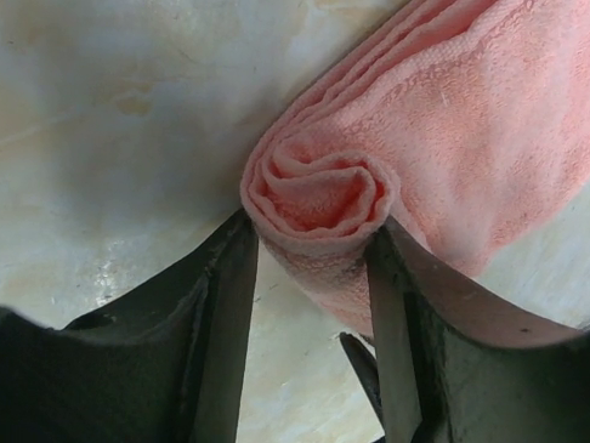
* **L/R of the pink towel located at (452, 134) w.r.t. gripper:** right
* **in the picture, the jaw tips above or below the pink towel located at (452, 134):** below
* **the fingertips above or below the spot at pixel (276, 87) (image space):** below
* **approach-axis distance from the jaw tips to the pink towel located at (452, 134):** 1.0 inches
